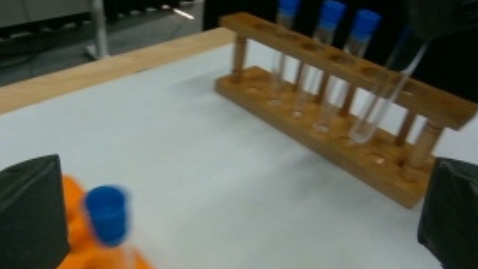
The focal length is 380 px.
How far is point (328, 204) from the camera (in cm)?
30.1
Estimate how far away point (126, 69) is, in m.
0.510
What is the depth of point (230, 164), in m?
0.332
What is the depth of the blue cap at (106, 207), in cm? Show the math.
True size ≈ 2.1 cm
Edges: (106, 187), (106, 245)
Size in the image = 245 - 187 = 58 px
Depth = focal length × true size / size in the image = 380 × 2.1 / 58 = 13.8 cm
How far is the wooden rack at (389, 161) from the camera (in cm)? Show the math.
True size ≈ 8.8 cm
Edges: (315, 150), (352, 57)
Size in the image = √((352 - 315)² + (150 - 57)²) = 100 px
Depth = focal length × true size / size in the image = 380 × 8.8 / 100 = 33.4 cm
